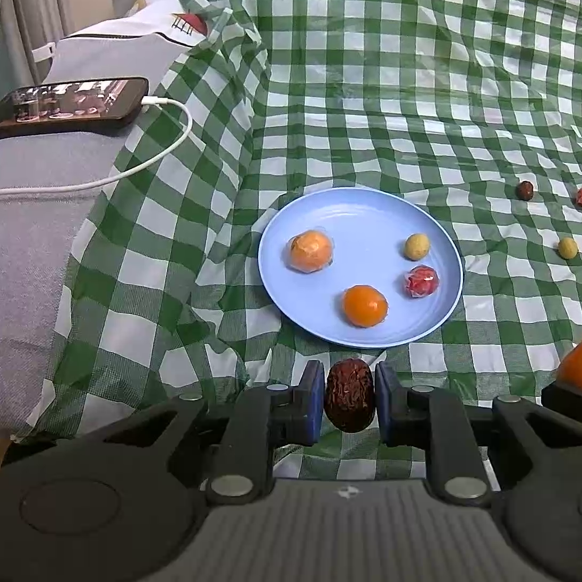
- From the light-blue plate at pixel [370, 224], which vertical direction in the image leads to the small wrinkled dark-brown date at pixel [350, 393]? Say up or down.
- down
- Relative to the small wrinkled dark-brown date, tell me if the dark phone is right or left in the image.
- left
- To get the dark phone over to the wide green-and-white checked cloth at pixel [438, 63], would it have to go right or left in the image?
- right
